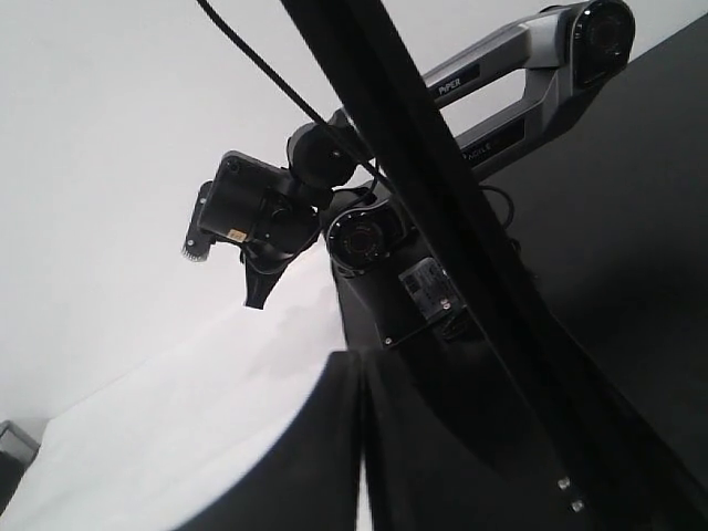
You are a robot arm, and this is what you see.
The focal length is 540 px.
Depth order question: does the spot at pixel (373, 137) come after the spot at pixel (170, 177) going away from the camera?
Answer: No
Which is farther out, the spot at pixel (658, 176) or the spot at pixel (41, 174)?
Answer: The spot at pixel (41, 174)
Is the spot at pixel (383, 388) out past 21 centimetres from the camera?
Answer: No
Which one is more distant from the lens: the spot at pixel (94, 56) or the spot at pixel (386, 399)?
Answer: The spot at pixel (94, 56)
